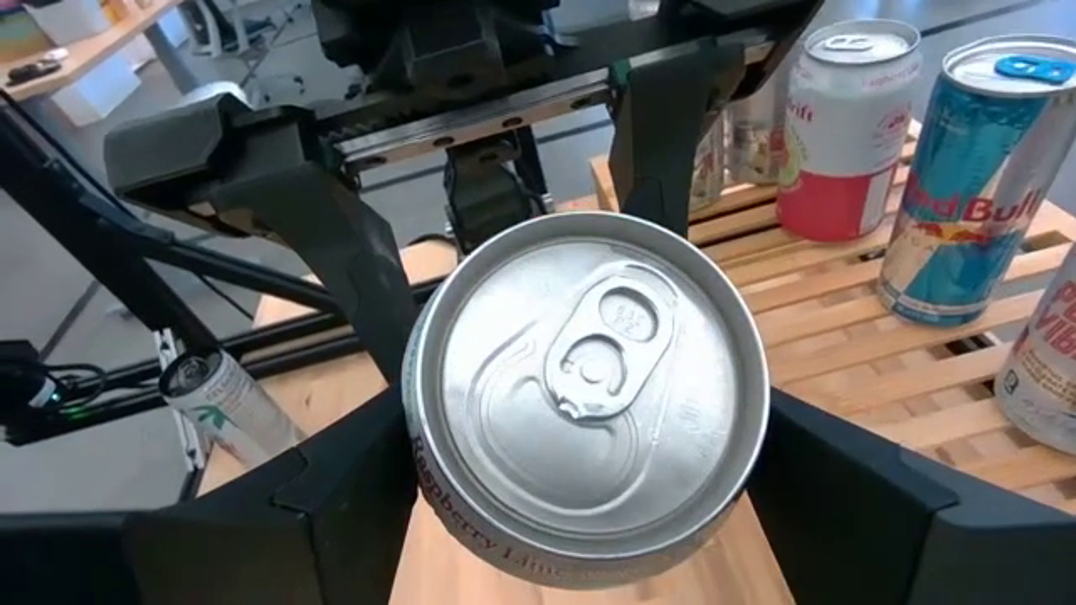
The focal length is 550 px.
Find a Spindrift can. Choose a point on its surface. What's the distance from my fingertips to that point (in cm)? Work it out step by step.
Where the fingertips would meet: at (586, 397), depth ≈ 10.9 cm
Spindrift can: at (589, 385), depth ≈ 8.9 cm
Ahead = object depth − fingertip depth = 8.9 − 10.9 = -2.0 cm
Right of the fingertips ≈ -0.1 cm
Down from the fingertips ≈ -0.5 cm
Distance = √(ahead² + right² + down²) = √((-2.0)² + (-0.1)² + (-0.5)²) = 2.1 cm
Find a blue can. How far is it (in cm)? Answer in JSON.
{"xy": [999, 125], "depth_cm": 21.6}
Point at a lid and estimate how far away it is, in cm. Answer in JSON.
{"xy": [868, 41], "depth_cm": 29.1}
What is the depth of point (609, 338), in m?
0.090
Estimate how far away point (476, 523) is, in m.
0.084
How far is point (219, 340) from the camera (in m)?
0.682
